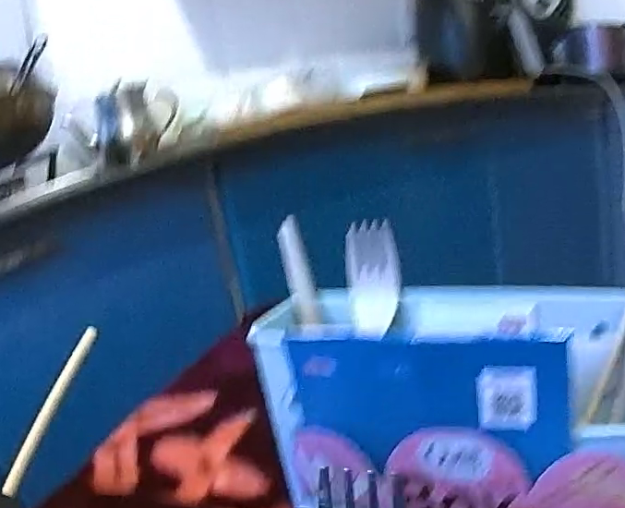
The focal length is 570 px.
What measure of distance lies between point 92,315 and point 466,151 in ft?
2.036

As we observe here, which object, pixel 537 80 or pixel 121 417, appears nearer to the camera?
pixel 121 417

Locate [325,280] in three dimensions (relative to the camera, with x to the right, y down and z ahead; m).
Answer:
(0.018, 0.037, 0.801)

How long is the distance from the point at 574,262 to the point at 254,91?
0.726 meters

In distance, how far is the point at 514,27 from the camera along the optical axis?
3.568 ft

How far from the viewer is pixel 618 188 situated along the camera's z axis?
1140 mm

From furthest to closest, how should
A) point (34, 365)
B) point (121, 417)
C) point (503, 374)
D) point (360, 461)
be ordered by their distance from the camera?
point (121, 417), point (34, 365), point (360, 461), point (503, 374)

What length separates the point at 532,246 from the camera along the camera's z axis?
3.333 ft

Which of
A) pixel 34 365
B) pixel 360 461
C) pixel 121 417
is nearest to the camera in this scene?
pixel 360 461

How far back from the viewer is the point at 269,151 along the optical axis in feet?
2.415

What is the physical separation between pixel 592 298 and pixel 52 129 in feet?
3.535

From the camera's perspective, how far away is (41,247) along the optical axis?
23.71 inches

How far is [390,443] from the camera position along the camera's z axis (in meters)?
0.224

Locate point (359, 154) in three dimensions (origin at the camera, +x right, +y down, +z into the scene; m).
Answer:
(0.065, -0.144, 0.805)

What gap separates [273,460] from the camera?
35.5cm

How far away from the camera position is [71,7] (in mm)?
1030

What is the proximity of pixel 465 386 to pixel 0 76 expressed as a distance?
2.486 feet

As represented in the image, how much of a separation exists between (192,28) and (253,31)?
0.467ft

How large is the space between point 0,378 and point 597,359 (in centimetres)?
62.8

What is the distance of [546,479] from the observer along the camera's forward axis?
0.652ft

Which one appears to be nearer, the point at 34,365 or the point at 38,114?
the point at 34,365

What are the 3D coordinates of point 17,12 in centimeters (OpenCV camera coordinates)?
(-59.8, -52.5, 97.4)

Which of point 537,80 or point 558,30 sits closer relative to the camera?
point 537,80
